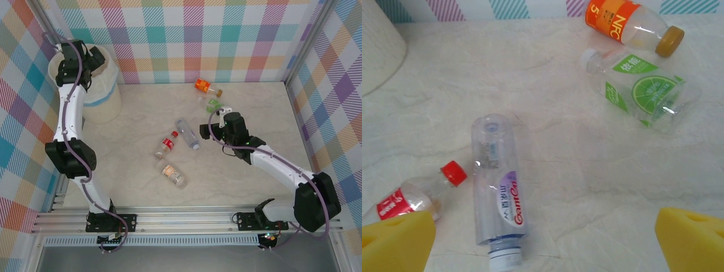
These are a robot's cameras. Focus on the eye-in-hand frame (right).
If the gripper moves 9 in in the direction it points, is it still short of the red-capped bottle at (416, 198), or not? Reply YES or NO. NO
Do you know how far the fingertips are from the orange-labelled bottle at (628, 24)? approx. 13.5 in
Distance between end-effector fingertips and the green-labelled bottle at (640, 87)? approx. 8.7 in
